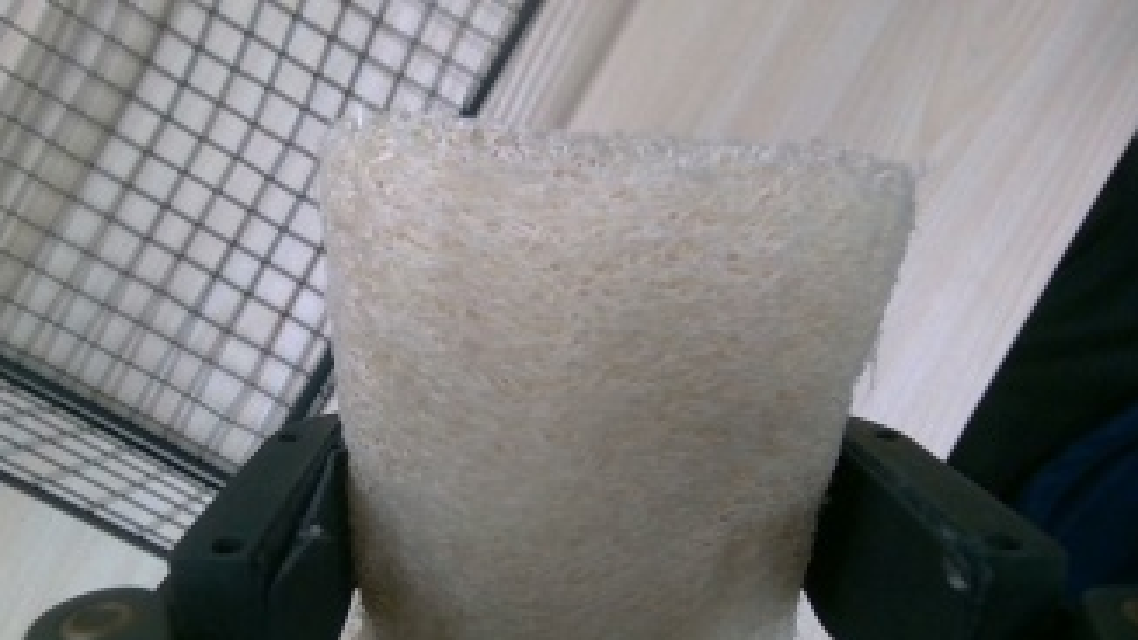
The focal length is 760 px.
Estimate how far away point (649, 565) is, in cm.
7.4
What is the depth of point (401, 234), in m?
0.06
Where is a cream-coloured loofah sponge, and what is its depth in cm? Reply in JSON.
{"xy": [589, 471], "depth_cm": 7.0}
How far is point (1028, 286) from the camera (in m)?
0.29
